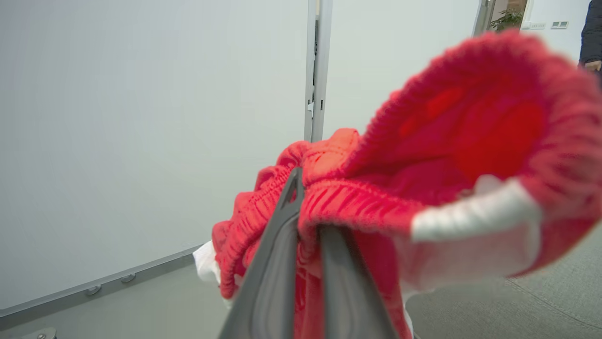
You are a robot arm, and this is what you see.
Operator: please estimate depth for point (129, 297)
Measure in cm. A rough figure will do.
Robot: Roughly 60 centimetres.
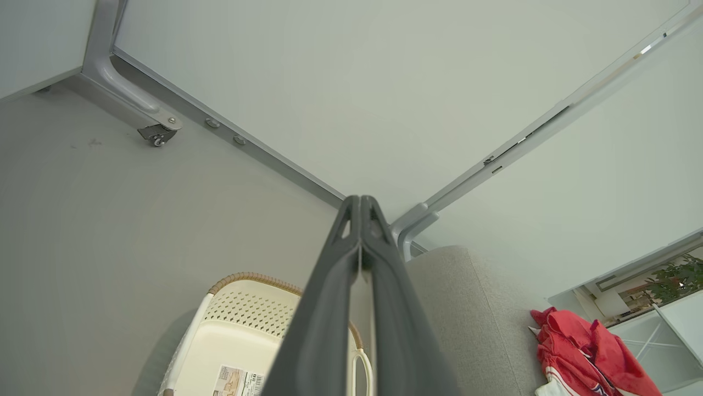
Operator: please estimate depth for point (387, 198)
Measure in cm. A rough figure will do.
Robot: Roughly 88 centimetres.
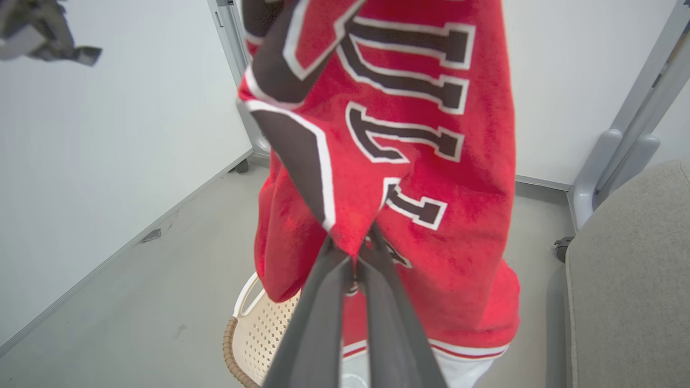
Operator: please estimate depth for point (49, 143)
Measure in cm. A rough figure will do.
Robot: Roughly 44 centimetres.
